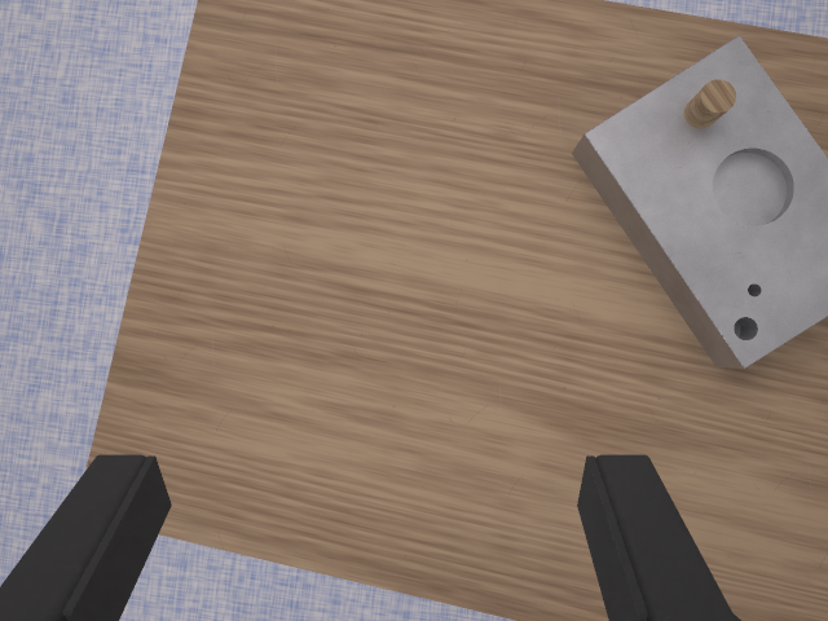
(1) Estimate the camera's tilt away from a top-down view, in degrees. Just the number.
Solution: 5
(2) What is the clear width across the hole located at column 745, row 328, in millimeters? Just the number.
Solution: 14
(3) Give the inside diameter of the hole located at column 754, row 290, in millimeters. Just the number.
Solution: 8
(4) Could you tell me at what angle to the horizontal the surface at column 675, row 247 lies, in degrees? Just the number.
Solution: 0
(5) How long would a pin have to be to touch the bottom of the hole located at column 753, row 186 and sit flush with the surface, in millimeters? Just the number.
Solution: 8
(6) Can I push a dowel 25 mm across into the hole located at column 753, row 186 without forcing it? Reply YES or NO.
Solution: YES
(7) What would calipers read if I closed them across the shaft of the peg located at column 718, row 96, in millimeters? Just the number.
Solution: 19
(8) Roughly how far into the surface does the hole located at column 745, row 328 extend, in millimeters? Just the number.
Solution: 20
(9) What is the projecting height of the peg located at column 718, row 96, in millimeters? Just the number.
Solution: 24
